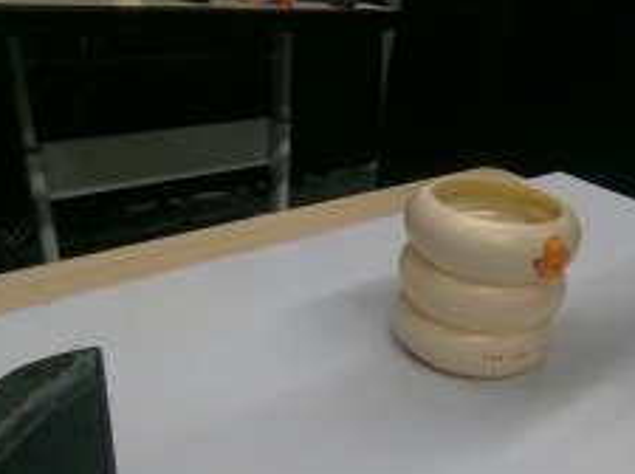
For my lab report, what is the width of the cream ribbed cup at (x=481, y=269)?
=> about 98 millimeters
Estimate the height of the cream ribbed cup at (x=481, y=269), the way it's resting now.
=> about 100 millimeters
